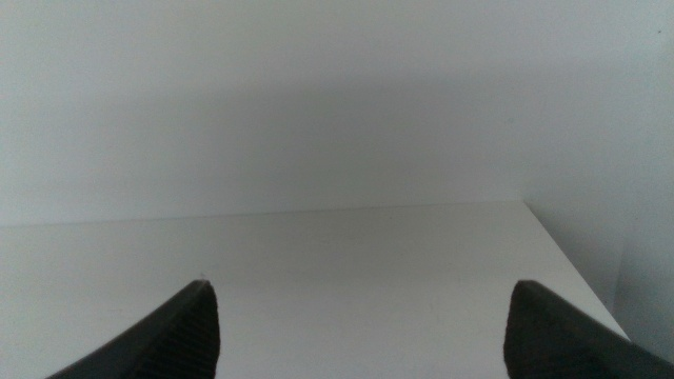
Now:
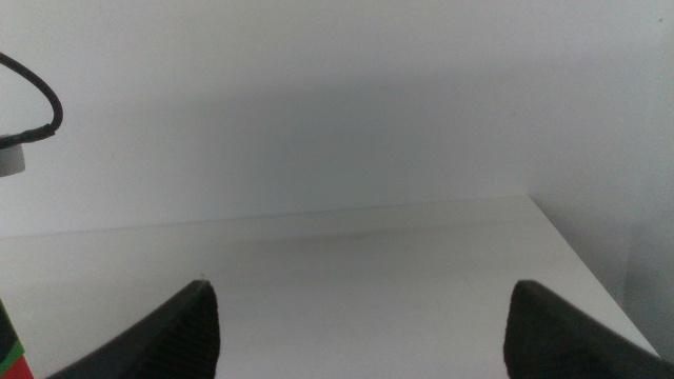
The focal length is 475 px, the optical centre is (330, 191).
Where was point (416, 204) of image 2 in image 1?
[412, 206]
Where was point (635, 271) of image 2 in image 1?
[626, 278]
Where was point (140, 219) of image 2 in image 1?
[136, 213]
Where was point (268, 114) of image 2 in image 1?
[267, 112]
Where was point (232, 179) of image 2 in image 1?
[229, 176]
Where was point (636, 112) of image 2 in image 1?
[632, 121]
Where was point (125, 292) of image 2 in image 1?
[120, 285]
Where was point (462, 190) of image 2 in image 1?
[458, 193]
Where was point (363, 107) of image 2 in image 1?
[362, 108]
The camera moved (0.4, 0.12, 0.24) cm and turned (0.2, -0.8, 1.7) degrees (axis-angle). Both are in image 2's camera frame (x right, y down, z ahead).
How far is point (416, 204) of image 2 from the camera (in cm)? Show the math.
In image 1: (412, 206)
Lens distortion: small
Without the rotation = (412, 206) rotated by (-0.2, 0.8, -1.7) degrees = (419, 205)
Disparity in x = 419 - 416 = 3 px, too small to triangulate
Estimated depth ~ 66.2 cm
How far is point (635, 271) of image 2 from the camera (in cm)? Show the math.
In image 1: (626, 278)
Lens distortion: small
Without the rotation = (626, 278) rotated by (-0.2, 0.8, -1.7) degrees = (638, 271)
Disparity in x = 638 - 635 = 3 px, too small to triangulate
Estimated depth ~ 65.2 cm
